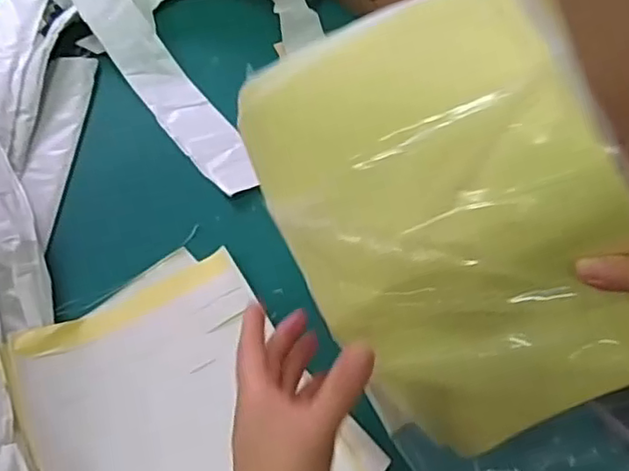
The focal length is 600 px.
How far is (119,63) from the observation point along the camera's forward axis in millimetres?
749

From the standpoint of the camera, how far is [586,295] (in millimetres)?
342

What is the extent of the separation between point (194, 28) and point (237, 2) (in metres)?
0.069

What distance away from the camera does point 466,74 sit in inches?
12.56

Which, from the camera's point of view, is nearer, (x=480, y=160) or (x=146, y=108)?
(x=480, y=160)

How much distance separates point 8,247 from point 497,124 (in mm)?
455

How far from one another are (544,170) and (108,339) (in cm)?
38.2

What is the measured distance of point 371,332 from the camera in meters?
0.373

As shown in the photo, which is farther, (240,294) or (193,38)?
(193,38)

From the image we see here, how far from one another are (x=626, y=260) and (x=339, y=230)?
16.1cm

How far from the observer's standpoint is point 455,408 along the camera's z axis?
0.394 metres

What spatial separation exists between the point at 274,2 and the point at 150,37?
0.156m

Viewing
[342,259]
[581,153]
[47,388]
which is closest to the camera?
[581,153]

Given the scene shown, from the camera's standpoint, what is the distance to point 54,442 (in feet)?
1.569

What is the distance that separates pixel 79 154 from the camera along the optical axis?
68.3 centimetres

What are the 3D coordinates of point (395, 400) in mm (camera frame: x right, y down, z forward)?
(54, 108, 398)

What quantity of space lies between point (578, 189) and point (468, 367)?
140mm

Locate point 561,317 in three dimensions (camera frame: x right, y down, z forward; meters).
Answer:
(0.150, 0.051, 0.348)

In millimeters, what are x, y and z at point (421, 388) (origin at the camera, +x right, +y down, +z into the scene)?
(71, 100, 392)

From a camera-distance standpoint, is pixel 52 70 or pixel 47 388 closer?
pixel 47 388

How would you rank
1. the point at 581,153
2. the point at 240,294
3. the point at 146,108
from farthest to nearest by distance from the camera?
the point at 146,108 > the point at 240,294 > the point at 581,153

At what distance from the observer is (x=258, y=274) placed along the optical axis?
561 mm

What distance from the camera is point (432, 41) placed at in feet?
1.056
